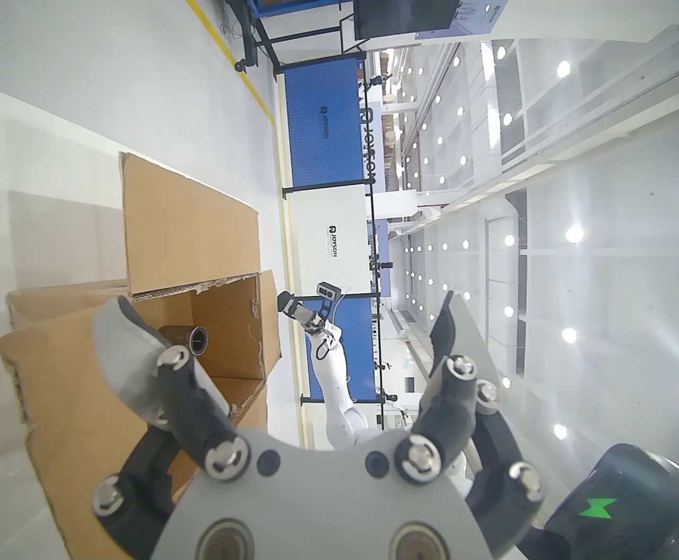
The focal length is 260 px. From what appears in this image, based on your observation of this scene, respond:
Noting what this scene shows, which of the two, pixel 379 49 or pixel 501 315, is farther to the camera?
pixel 501 315

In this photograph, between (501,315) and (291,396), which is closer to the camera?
(291,396)

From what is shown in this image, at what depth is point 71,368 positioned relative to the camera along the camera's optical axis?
22.5 centimetres

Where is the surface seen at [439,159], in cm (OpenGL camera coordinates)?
(278.6, 302.4, -604.2)

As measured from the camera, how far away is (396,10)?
1831 millimetres

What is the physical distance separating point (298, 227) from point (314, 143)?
39.67 inches

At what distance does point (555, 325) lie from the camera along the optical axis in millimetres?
3884

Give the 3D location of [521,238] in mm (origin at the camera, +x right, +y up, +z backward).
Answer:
(3518, 827, -4398)

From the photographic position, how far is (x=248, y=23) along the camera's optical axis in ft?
6.107

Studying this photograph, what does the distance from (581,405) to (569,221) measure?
2726 mm

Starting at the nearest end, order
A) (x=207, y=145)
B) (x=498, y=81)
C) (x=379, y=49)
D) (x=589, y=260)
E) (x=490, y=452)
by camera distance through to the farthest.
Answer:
1. (x=490, y=452)
2. (x=207, y=145)
3. (x=379, y=49)
4. (x=589, y=260)
5. (x=498, y=81)

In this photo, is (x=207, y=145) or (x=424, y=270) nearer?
(x=207, y=145)

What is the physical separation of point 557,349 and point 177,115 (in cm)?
555.7

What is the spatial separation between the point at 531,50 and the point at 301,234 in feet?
14.600

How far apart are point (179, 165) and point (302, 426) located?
3.419 meters

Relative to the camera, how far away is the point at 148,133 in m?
1.181

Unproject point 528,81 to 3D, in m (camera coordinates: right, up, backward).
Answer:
(3.134, 3.130, -3.591)

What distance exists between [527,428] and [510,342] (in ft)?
4.987

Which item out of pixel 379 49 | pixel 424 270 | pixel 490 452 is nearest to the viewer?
pixel 490 452

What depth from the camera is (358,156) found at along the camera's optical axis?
2.934 meters

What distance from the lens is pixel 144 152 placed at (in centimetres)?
115.7

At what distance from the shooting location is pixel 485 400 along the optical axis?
0.081 meters

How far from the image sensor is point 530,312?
4327 millimetres
